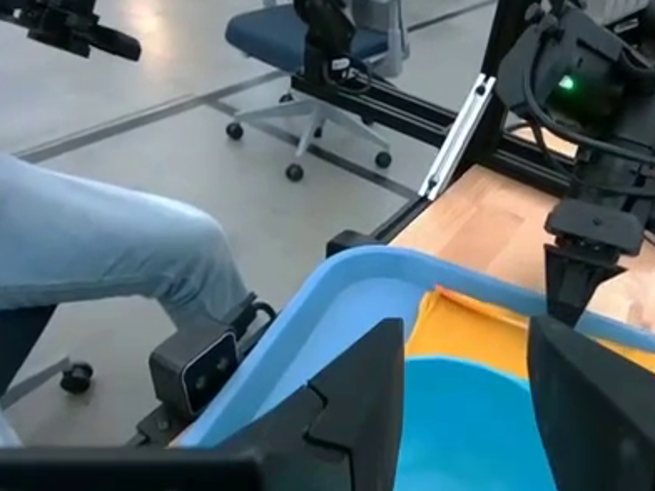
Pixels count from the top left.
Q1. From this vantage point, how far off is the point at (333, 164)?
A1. ~213.9 cm

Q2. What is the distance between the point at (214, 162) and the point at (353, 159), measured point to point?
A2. ~52.8 cm

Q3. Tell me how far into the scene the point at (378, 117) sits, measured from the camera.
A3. ~70.6 cm

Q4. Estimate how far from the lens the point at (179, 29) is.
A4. ~312.9 cm

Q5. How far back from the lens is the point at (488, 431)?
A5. ~28.7 cm

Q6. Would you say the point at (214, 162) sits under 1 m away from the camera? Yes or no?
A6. No

